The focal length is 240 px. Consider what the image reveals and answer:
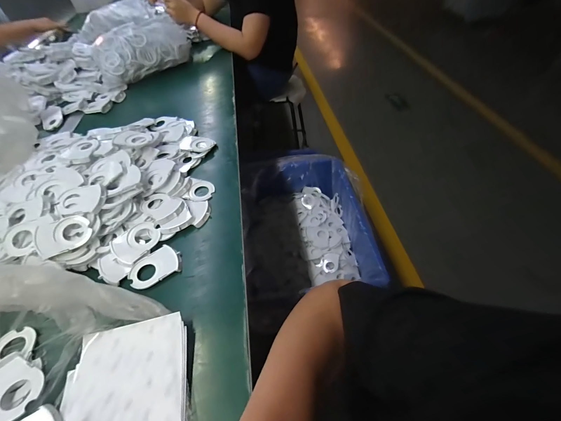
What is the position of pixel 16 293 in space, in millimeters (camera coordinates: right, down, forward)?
(-333, 104, 305)

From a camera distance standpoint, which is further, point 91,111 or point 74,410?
point 91,111

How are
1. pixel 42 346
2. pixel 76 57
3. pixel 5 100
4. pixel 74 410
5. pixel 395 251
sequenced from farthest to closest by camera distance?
pixel 395 251 → pixel 76 57 → pixel 5 100 → pixel 42 346 → pixel 74 410

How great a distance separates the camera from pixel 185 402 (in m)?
0.285

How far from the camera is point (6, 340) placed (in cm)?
33.9

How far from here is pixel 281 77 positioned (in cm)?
129.0

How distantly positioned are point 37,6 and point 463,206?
2.458 meters

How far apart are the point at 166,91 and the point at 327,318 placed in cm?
99.3

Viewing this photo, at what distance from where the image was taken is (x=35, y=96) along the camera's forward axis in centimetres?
70.5

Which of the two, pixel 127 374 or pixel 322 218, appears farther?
pixel 322 218

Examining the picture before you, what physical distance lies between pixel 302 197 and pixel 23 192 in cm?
80.6

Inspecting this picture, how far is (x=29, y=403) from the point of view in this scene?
0.288 metres

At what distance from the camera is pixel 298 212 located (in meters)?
0.970

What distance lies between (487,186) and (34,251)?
62.36 inches

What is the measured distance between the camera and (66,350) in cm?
31.6

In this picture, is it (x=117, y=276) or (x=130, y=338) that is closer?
(x=130, y=338)

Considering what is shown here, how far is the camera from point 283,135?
57.32 inches

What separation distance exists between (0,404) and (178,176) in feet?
1.265

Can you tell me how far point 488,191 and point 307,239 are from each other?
0.938 metres

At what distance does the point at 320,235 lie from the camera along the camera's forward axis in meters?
0.890

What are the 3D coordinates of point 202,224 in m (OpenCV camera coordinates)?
(-0.144, 0.025, 0.448)

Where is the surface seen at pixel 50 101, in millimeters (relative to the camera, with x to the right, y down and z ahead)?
(-684, -323, 719)

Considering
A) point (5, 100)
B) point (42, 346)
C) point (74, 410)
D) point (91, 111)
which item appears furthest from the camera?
point (91, 111)
